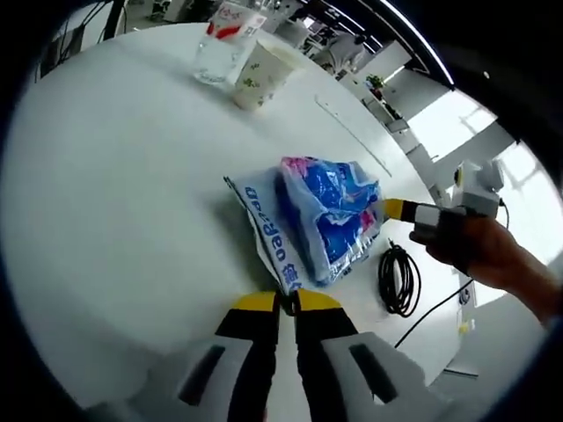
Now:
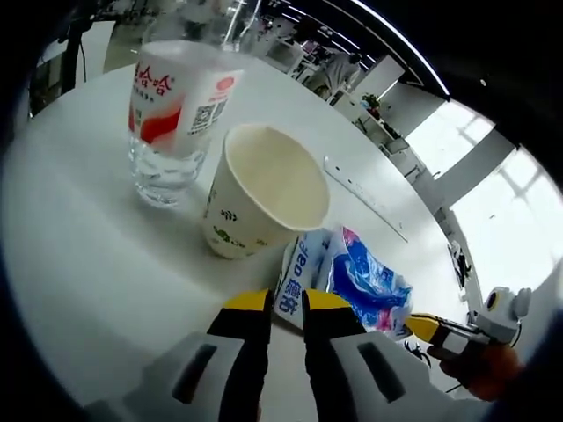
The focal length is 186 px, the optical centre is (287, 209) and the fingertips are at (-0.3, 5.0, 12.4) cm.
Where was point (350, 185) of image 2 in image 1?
[336, 116]
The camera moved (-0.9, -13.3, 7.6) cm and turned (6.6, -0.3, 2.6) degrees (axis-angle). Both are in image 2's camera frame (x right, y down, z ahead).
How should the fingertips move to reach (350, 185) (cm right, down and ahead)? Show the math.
In image 1: (336, 116)
Lens distortion: too large to triangulate
Estimated depth ≈ 34.1 cm
Right of the camera ≈ 12.2 cm
Down from the camera ≈ -4.5 cm
Offset = (right, down, depth) - fingertips = (12.2, -4.5, 34.1) - (-0.3, 5.0, 12.4) = (12.5, -9.5, 21.7) cm
Between the fingers? no
